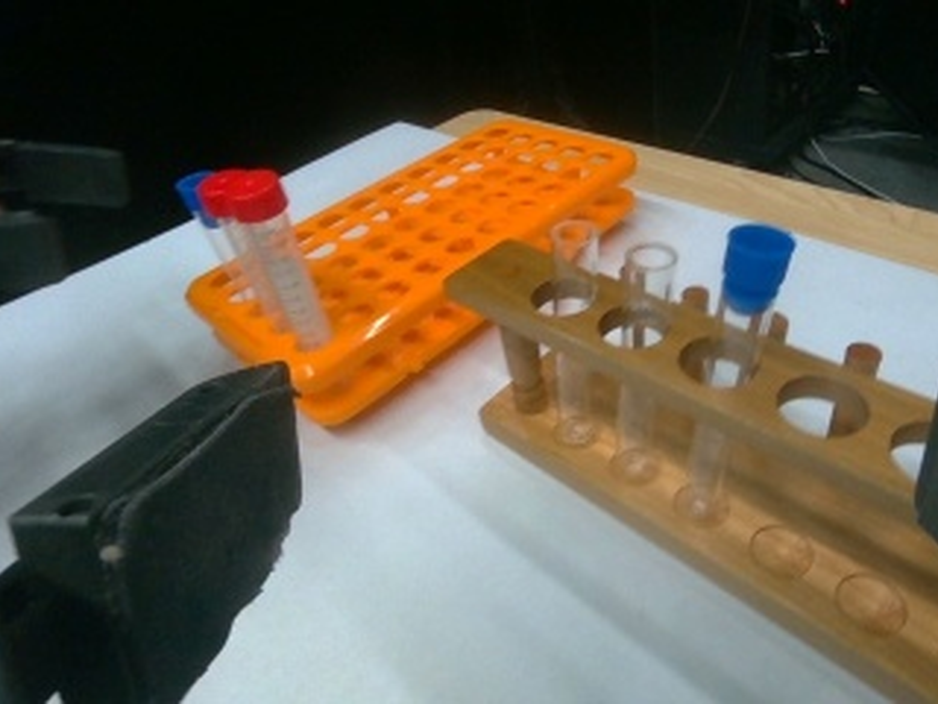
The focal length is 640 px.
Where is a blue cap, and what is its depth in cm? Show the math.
Position in the image: (754, 256)
Endpoints: (743, 313), (764, 227)
Size in pixels = √((764 − 743)² + (313 − 227)²) = 89 px
True size ≈ 2.2 cm
Depth = focal length × true size / size in pixels = 640 × 2.2 / 89 = 15.8 cm
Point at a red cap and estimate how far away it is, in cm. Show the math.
Position in the image: (259, 200)
Endpoints: (230, 196), (285, 196)
Size in pixels = 285 − 230 = 55 px
True size ≈ 1.9 cm
Depth = focal length × true size / size in pixels = 640 × 1.9 / 55 = 22.1 cm
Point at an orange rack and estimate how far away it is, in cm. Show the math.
Position in the image: (523, 177)
Endpoints: (246, 363), (632, 152)
Size in pixels = √((632 − 246)² + (363 − 152)²) = 440 px
True size ≈ 24.3 cm
Depth = focal length × true size / size in pixels = 640 × 24.3 / 440 = 35.3 cm
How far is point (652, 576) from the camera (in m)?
0.23
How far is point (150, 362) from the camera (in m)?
0.37
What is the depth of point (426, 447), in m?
0.29
